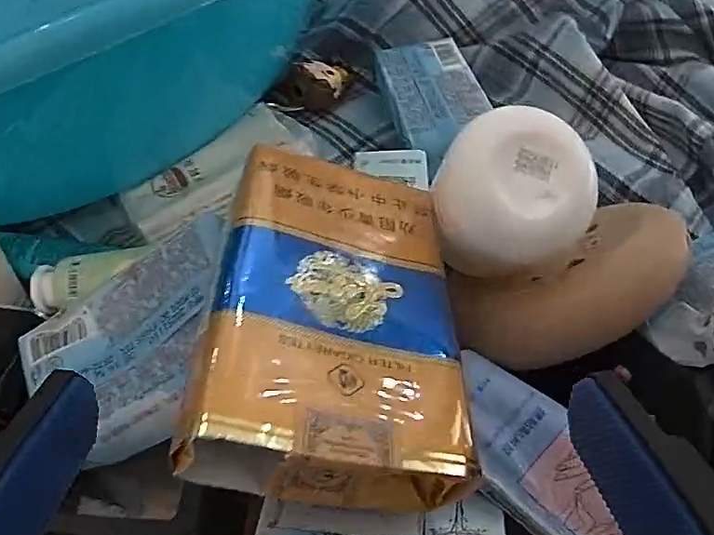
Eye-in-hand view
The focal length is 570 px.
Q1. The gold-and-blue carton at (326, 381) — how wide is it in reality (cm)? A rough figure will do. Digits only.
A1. 5

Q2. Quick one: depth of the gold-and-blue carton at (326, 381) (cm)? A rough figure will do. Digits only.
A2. 10

